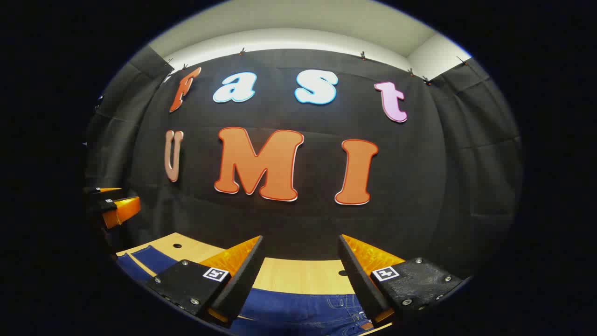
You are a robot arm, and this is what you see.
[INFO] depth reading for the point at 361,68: 0.591 meters
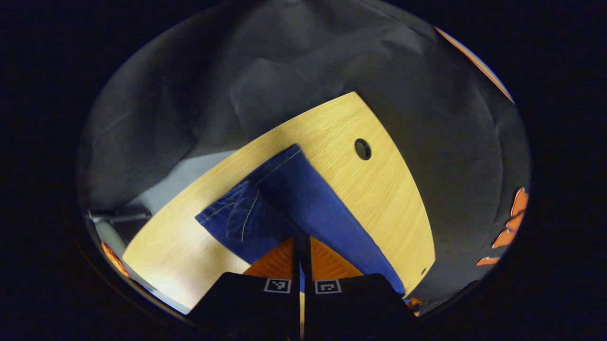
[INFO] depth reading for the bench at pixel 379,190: 0.356 meters
